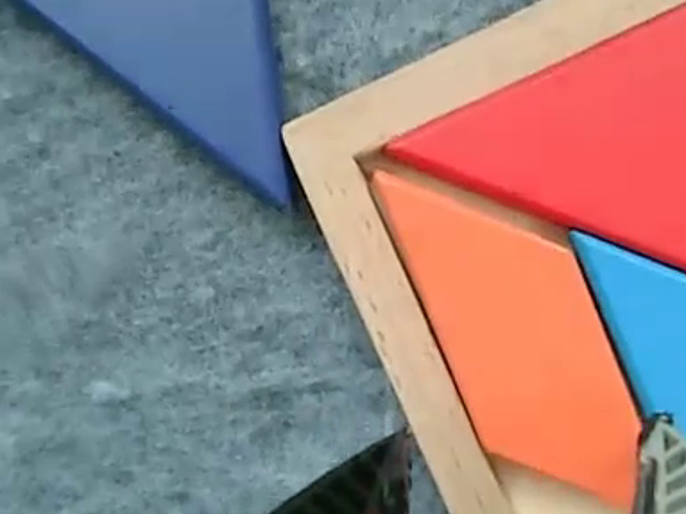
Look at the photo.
- the orange parallelogram size along longest axis (centimetres): 5
- the dark blue triangle depth (from camera) (centimetres): 13
